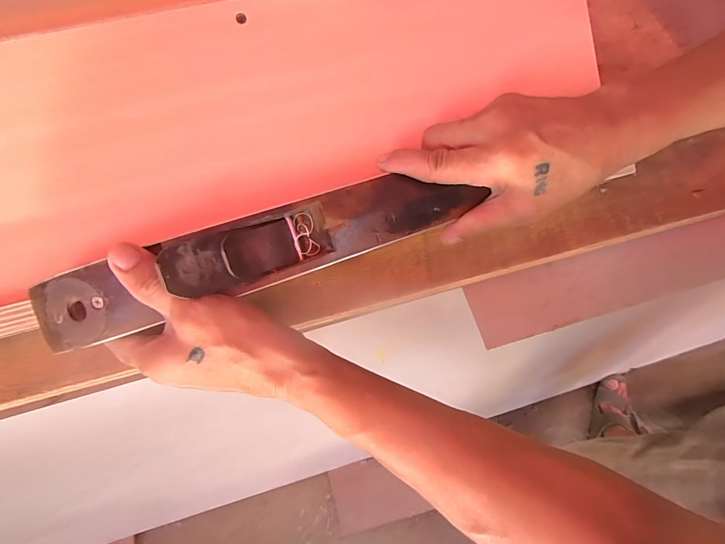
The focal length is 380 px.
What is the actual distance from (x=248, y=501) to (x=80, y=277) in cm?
101.0

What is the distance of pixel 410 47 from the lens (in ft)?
1.011

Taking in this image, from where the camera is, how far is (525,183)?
0.799 feet

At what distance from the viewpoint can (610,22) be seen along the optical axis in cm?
44.2

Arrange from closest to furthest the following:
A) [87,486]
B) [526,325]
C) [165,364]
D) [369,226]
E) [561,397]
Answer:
[165,364] < [369,226] < [526,325] < [87,486] < [561,397]

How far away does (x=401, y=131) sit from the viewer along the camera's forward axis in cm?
30.8

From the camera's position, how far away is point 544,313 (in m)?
0.372

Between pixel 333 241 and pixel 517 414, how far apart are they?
41.91 inches

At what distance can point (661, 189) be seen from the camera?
0.372 metres

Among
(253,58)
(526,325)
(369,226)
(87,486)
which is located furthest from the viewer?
(87,486)

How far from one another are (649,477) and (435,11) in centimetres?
57.4

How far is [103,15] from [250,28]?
29.3 cm

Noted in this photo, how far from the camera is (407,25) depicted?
0.304m

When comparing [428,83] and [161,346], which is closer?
[161,346]

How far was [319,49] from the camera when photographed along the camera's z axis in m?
0.297

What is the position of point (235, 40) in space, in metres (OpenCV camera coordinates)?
(-0.097, -0.177, 0.287)

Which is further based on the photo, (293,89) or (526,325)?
(526,325)

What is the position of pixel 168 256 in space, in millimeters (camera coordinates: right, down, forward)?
(-111, -9, 215)

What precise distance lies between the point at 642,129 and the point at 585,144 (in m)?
0.044

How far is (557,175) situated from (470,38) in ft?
0.509

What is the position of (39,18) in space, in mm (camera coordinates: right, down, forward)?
(-371, -291, 432)

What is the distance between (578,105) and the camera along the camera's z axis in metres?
0.244

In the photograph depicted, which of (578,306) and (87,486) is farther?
(87,486)
